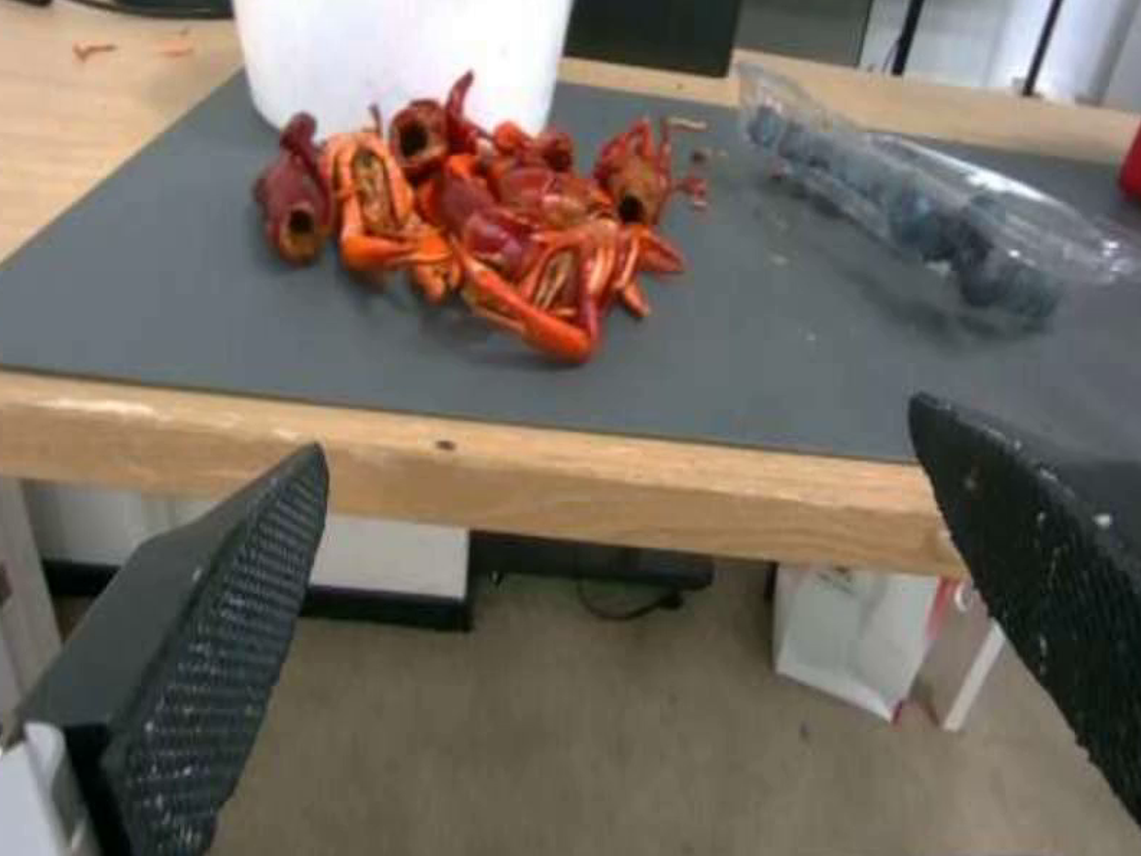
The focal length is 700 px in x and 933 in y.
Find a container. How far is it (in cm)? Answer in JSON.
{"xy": [366, 2], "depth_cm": 35.0}
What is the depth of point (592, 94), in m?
0.575
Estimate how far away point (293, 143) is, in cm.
31.5
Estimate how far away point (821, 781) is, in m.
1.079
